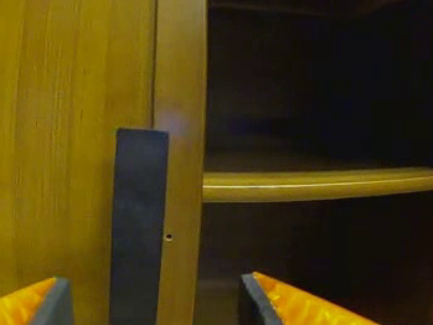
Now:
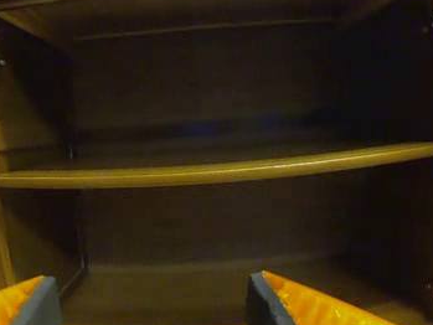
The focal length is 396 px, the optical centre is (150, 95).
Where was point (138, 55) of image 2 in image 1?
hidden
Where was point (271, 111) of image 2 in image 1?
[234, 111]
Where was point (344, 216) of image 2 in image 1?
[302, 240]
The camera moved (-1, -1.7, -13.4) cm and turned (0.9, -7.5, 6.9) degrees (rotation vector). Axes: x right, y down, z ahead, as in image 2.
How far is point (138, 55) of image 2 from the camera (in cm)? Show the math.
In image 1: hidden, so can't triangulate
Depth ≈ 83.4 cm
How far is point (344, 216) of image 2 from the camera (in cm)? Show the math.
In image 1: (302, 240)
Lens distortion: too large to triangulate
Depth ≈ 76.3 cm
